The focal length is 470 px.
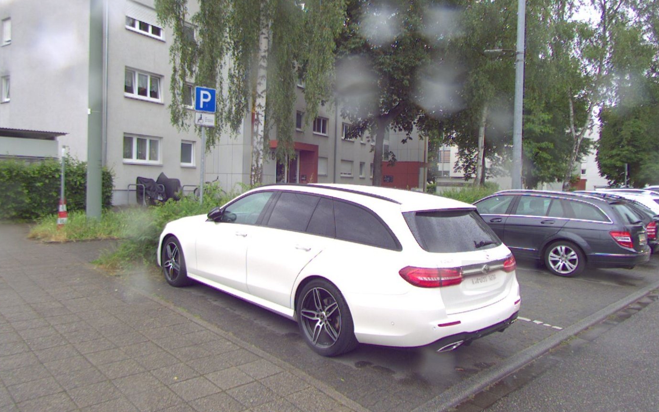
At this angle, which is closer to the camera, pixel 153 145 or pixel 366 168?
pixel 153 145

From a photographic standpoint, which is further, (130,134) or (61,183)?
(130,134)

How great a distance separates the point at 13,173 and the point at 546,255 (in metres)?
12.4

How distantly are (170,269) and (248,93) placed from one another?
28.4ft

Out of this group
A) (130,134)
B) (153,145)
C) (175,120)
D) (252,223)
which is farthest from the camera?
(153,145)

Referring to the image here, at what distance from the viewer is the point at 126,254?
710 centimetres

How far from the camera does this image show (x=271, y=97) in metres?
12.6

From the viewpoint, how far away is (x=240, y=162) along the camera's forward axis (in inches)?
847

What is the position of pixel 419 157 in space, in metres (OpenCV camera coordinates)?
(7.68, -4.09, 41.58)

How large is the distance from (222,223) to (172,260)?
1.35m

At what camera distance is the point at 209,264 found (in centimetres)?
568

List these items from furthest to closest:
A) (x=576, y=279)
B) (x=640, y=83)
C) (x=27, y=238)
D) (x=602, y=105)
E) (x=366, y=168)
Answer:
1. (x=366, y=168)
2. (x=602, y=105)
3. (x=640, y=83)
4. (x=27, y=238)
5. (x=576, y=279)

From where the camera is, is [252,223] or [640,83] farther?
[640,83]

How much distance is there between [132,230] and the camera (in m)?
7.64

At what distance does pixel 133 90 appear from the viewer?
1905 cm

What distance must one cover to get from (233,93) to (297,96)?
7.78ft

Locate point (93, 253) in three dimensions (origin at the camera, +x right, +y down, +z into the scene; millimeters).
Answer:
(-4077, 794, 7856)

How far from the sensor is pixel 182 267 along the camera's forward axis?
6133 millimetres

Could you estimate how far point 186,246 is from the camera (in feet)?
19.9

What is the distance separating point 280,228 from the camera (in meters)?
4.84

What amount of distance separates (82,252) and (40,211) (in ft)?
17.4

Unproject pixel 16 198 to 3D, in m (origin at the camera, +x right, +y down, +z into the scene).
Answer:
(-8.08, -0.19, 11.61)

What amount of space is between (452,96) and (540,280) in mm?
18804
